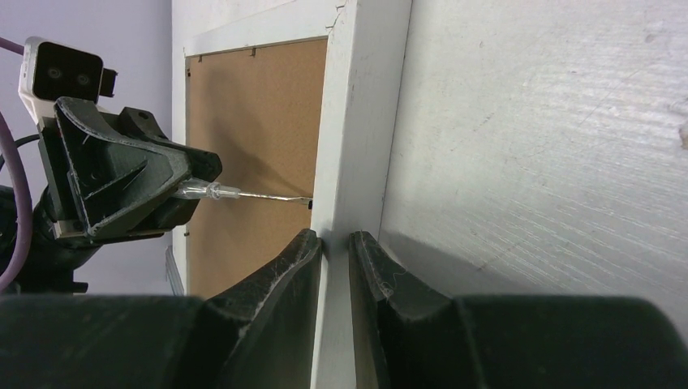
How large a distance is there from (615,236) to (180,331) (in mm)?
96

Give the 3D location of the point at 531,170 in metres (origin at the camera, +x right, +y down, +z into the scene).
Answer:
(0.054, -0.007, 0.099)

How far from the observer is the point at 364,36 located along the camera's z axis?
12.8cm

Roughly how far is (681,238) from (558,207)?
0.082 ft

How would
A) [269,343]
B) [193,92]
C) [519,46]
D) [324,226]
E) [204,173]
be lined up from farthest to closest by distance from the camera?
1. [193,92]
2. [204,173]
3. [324,226]
4. [519,46]
5. [269,343]

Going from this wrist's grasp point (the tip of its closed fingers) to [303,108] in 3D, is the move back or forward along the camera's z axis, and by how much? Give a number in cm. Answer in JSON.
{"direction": "forward", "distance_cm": 2.8}

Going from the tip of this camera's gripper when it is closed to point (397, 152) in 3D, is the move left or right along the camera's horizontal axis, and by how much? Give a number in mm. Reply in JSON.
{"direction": "right", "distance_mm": 26}

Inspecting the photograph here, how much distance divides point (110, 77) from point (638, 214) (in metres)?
0.348

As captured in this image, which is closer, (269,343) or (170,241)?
(269,343)

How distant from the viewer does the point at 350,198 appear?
143 mm

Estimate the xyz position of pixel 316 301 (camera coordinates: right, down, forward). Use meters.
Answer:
(-0.010, 0.042, 0.137)

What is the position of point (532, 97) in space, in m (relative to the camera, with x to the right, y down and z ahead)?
(0.054, -0.027, 0.098)

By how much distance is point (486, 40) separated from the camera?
0.357 ft

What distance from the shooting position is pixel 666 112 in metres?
0.074

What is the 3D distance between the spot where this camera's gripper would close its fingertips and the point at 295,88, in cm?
8.2

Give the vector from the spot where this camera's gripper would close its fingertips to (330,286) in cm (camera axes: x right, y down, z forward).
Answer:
(-0.2, 2.2, 0.2)

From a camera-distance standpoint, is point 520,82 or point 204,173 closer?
point 520,82

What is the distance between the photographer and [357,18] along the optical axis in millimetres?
125

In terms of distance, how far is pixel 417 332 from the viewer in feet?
0.143

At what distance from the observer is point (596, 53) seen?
84 mm

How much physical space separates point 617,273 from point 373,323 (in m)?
0.060

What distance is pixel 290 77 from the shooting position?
18.6 centimetres

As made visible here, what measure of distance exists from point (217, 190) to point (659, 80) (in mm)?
203

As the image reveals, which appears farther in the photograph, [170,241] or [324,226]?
[170,241]

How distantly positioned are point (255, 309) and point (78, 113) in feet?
0.798

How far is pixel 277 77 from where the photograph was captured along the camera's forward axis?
0.198 meters

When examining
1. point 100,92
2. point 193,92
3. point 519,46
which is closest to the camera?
point 519,46
